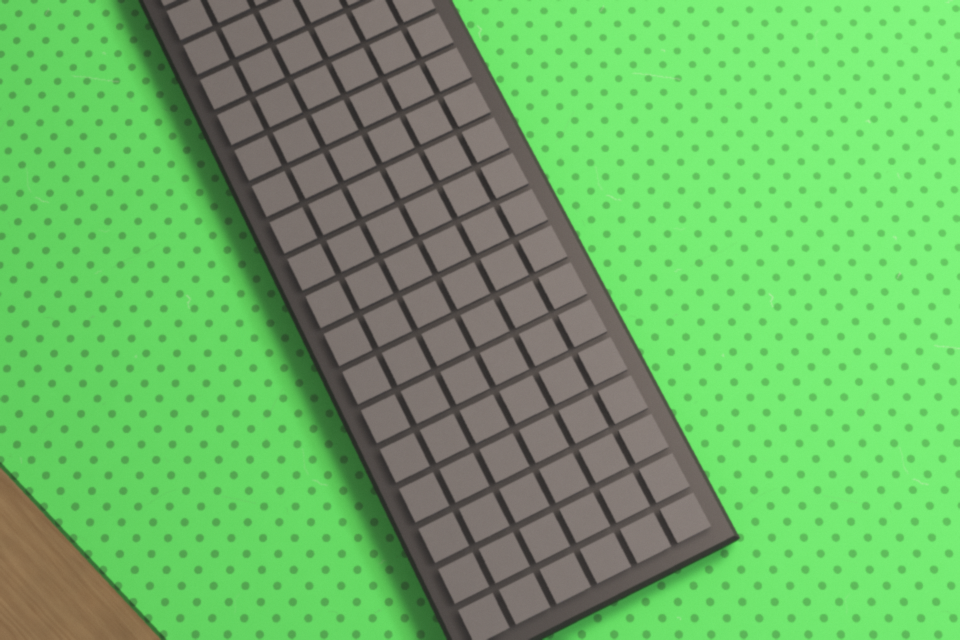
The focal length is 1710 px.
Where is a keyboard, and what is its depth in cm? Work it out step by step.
Pixel: (445, 307)
Edges: (302, 339), (563, 208)
Apparent size = √((563 − 302)² + (339 − 208)²) = 292 px
Actual size ≈ 12.9 cm
Depth = focal length × actual size ÷ apparent size = 1710 × 12.9 ÷ 292 = 75.5 cm
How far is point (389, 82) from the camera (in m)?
0.78
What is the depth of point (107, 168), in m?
0.79
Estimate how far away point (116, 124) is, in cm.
79.1
